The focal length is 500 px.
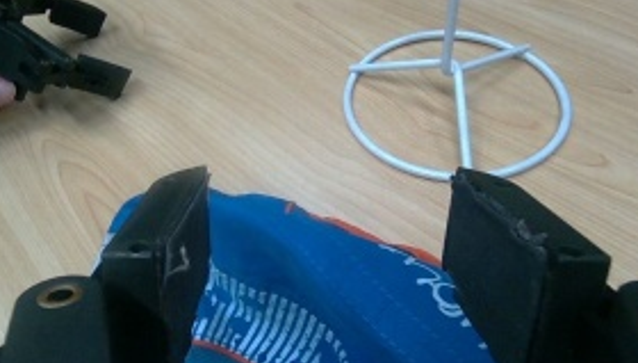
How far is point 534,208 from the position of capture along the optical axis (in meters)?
0.09

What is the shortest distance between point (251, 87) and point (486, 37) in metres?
0.17

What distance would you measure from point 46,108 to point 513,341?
1.209 ft

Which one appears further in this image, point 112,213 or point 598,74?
point 598,74

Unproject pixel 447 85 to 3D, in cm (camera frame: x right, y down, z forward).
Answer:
(8.5, -6.4, 33.8)

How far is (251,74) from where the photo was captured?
0.36m

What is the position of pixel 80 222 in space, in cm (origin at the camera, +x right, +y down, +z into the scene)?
(-14.3, 2.5, 28.7)

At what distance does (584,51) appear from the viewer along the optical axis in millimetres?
351

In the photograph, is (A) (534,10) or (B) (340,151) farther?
(A) (534,10)

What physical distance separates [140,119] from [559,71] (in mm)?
286

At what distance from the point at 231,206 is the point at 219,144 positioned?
0.549ft

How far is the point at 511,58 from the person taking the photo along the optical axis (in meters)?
0.35

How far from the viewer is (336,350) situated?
17.2 cm

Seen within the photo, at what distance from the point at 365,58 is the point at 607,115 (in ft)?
0.51

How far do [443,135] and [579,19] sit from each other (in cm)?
15.6

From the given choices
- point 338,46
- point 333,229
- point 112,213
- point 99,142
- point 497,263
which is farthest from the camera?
point 338,46

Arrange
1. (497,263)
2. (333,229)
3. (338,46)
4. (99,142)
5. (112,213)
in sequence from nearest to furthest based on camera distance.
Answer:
1. (497,263)
2. (333,229)
3. (112,213)
4. (99,142)
5. (338,46)

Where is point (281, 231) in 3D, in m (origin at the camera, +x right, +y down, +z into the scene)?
(-0.012, 0.015, 0.152)

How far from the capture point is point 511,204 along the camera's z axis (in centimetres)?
8.8

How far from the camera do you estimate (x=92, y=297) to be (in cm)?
6.4

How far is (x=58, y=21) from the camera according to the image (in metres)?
0.39

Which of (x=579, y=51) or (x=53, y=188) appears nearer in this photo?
(x=53, y=188)

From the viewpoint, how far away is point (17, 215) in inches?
11.55
